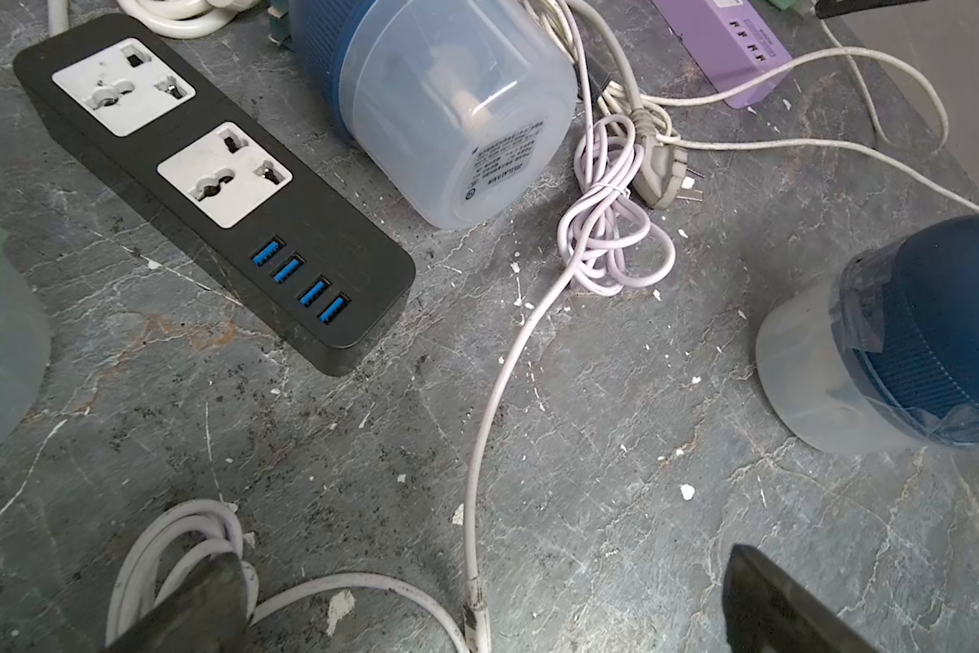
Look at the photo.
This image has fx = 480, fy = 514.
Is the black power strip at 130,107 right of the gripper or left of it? left
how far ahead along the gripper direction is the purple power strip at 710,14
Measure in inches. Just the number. 13.7
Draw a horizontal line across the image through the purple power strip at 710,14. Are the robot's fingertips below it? yes
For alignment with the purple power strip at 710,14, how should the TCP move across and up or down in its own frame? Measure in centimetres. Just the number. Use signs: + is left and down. -16.6, -11.0
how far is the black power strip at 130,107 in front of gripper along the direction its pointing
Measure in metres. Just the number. 0.129
